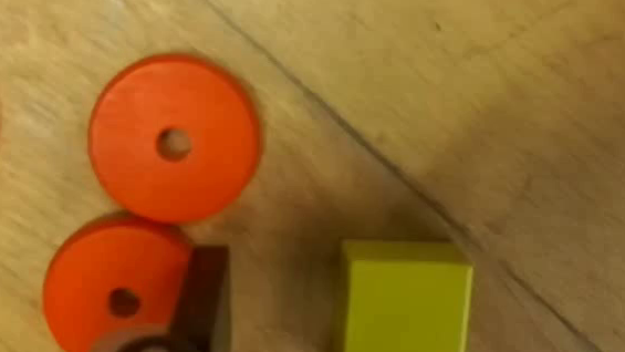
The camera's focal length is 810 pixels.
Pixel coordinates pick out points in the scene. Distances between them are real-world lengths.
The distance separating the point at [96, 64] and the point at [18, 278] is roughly 5.3 cm.
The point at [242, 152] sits 17.2 cm from the camera.
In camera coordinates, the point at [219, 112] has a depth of 17.0 cm.
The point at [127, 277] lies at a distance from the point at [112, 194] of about 1.9 cm.
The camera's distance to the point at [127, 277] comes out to 17.6 cm.
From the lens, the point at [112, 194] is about 17.2 cm away.
